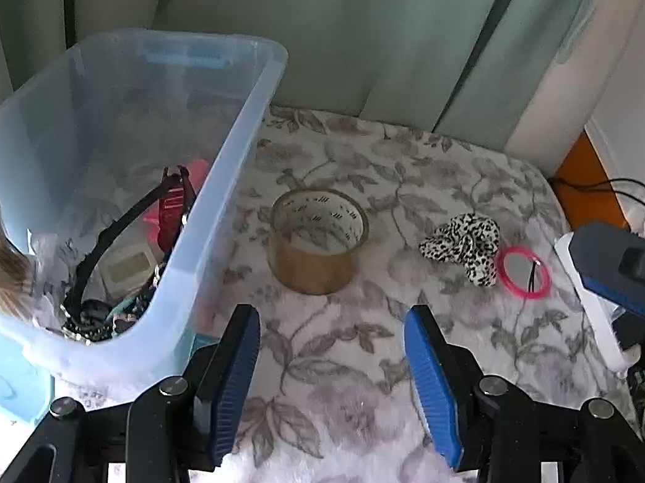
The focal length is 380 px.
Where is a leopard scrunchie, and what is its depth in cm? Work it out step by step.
Position in the image: (465, 247)
Endpoints: (456, 265), (483, 216)
Size in the image = sqrt((483 - 456)^2 + (265 - 216)^2) = 56 px
Actual size: about 5.6 cm
Distance from the camera = focal length * actual size / size in the image = 380 * 5.6 / 56 = 38.0 cm
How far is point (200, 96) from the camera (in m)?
0.348
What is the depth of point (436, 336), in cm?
9.9
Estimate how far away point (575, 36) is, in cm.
33.0
